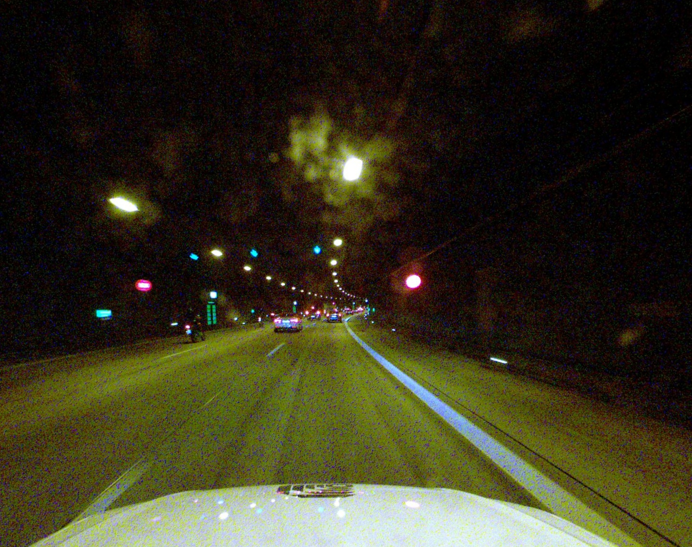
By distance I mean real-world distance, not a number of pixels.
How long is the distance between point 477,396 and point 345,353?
8.28 metres

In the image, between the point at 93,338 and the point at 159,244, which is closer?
the point at 93,338

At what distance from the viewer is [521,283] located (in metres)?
13.2

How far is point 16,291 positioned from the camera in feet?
50.4

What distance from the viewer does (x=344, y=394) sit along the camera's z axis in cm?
827

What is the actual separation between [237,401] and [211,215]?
45.2 ft

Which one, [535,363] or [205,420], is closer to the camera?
[205,420]

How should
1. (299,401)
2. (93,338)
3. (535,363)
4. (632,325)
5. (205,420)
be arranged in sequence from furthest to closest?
1. (93,338)
2. (535,363)
3. (632,325)
4. (299,401)
5. (205,420)

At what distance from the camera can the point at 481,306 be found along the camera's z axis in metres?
16.4

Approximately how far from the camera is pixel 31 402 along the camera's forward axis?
735 centimetres

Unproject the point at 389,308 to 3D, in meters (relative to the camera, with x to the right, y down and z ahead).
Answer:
(3.73, 3.14, 42.17)

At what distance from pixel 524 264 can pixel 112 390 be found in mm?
10467

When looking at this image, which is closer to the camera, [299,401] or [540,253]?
[299,401]

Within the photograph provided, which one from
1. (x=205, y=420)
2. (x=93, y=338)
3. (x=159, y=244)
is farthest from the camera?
(x=159, y=244)

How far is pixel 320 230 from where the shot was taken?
2347 cm

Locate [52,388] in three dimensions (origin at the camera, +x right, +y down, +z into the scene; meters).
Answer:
(-5.86, 2.25, 8.74)

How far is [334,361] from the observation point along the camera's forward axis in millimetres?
13626

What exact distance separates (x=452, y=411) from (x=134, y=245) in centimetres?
2135

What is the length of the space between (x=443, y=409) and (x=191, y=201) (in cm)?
1347

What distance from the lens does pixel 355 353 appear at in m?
16.1

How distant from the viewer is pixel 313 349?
17597 millimetres

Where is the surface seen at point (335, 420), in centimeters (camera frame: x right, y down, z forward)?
(-15, 197, 622)

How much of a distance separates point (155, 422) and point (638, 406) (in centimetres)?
685
